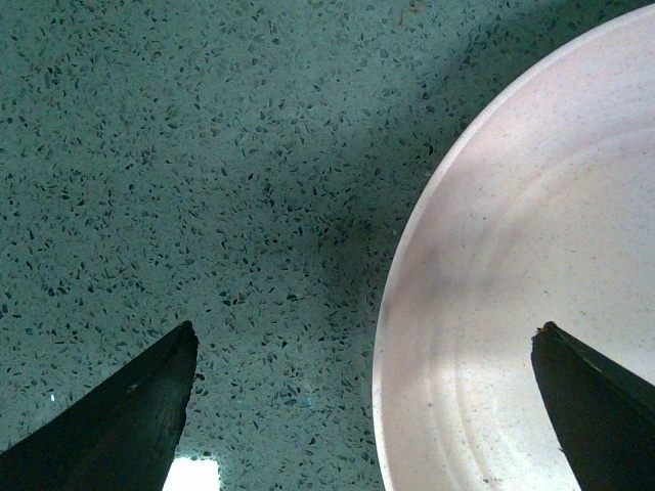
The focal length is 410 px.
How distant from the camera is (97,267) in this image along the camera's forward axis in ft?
0.473

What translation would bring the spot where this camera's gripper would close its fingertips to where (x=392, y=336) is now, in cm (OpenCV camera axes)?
(1.0, 0.3, 1.5)

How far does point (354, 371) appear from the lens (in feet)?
0.463

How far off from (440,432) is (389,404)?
0.101 ft

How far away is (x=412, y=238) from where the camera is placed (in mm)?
112

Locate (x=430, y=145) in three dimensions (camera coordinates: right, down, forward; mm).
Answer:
(36, -37, 142)

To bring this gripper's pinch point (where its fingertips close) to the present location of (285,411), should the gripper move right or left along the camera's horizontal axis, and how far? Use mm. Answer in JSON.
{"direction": "left", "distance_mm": 23}

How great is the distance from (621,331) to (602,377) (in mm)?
72

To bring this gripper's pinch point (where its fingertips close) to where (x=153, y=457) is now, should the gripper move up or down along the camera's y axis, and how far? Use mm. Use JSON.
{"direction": "down", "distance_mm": 19}

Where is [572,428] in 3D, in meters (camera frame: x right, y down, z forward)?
(0.053, 0.038, 0.087)

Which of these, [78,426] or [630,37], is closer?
[78,426]

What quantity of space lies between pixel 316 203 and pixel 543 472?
118 millimetres

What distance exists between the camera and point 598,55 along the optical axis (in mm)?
115

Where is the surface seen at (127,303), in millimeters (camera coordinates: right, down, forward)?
(-70, 18, 143)

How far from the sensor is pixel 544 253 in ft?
0.449

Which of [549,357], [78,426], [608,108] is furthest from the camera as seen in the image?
[608,108]

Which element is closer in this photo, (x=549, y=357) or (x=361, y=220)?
(x=549, y=357)

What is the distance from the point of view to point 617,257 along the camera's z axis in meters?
0.136

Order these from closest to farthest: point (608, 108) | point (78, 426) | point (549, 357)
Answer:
1. point (78, 426)
2. point (549, 357)
3. point (608, 108)

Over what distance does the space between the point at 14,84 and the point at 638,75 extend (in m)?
0.211

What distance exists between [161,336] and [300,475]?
0.224ft

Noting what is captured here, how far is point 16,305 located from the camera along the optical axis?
145mm

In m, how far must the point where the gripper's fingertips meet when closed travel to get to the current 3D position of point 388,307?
0.014

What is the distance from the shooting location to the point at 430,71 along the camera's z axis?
14.2 centimetres

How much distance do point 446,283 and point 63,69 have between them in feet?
0.512

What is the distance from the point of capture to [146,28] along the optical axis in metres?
0.146

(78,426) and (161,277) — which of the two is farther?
(161,277)
